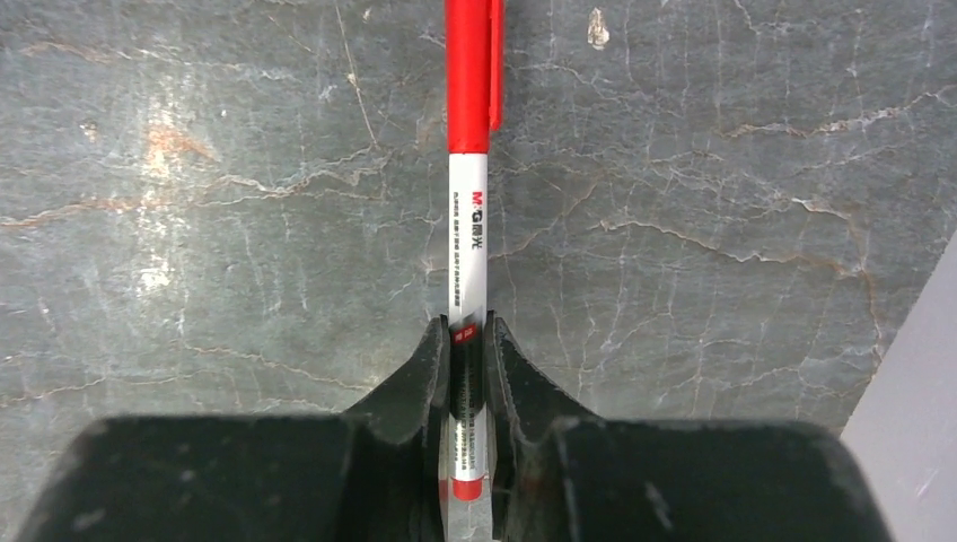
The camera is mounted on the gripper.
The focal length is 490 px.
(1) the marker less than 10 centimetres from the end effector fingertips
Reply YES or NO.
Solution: YES
